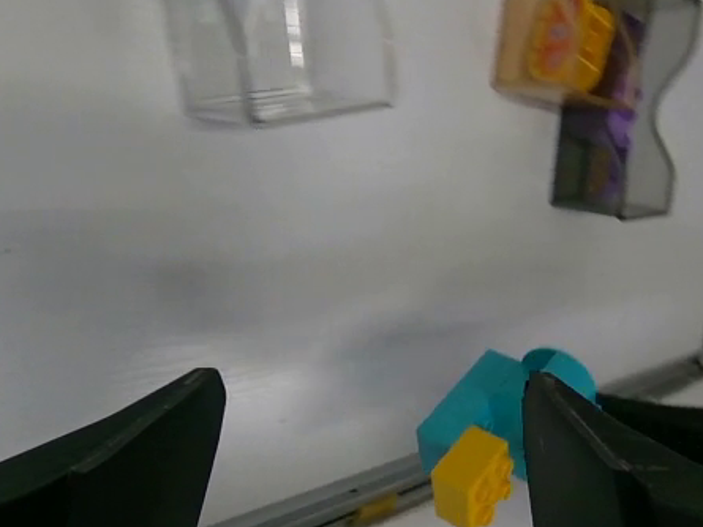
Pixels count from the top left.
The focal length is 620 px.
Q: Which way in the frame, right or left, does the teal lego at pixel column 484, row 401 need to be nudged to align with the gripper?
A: left
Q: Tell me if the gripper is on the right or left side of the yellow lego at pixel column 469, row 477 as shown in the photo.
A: left
